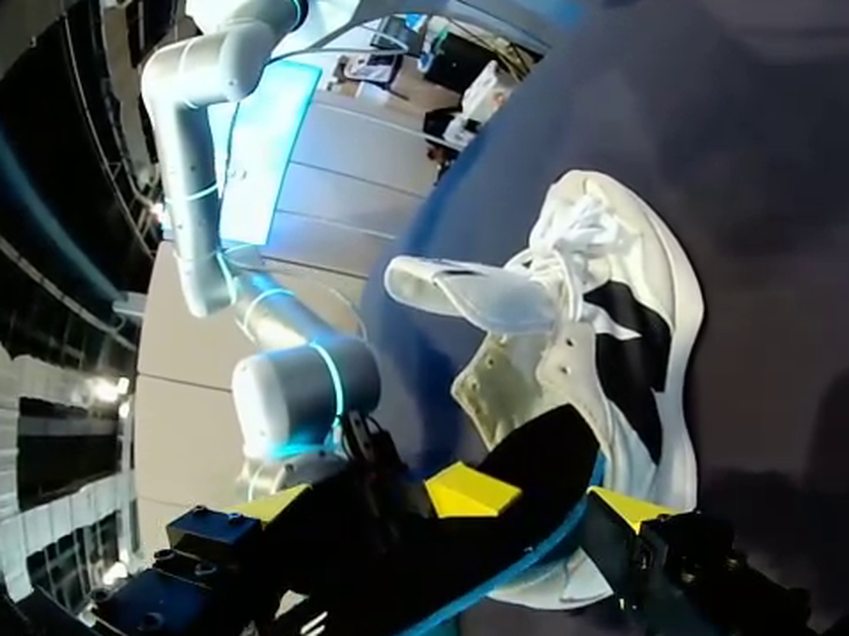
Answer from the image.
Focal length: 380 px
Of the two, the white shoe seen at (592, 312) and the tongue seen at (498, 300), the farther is the white shoe.
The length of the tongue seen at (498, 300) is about 8.3 cm.
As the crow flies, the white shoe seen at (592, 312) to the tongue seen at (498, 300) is 5.7 cm.
